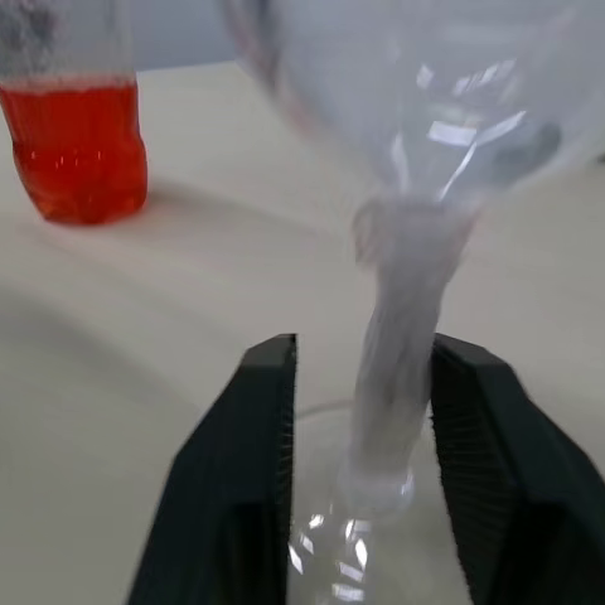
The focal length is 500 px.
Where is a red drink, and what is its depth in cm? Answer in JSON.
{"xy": [78, 148], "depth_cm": 25.0}
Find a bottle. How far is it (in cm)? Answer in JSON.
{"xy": [58, 53], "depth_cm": 23.2}
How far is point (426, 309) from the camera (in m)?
0.087
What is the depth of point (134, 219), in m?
0.291
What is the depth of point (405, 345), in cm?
8.4
